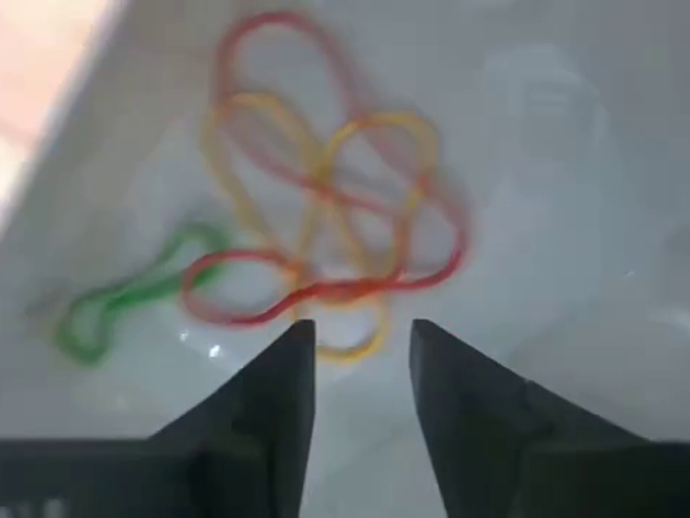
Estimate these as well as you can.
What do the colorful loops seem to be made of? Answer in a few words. Stretchy rubber
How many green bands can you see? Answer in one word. One
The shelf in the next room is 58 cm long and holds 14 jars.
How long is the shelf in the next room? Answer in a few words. 58 cm
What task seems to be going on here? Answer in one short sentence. A gripper seems to be reaching in to pick up rubber bands.
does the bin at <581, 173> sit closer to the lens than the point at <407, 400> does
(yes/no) Yes
